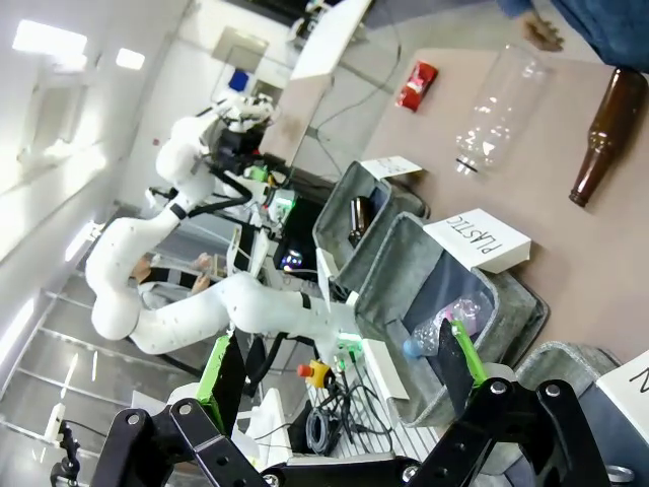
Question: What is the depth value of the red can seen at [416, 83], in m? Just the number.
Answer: 0.797

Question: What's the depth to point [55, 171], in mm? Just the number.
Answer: 2604

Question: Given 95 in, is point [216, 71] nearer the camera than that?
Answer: No

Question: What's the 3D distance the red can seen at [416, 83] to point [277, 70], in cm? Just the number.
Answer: 491.4

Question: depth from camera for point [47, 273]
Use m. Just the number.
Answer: 3.066

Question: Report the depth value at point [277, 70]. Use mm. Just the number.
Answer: 5044

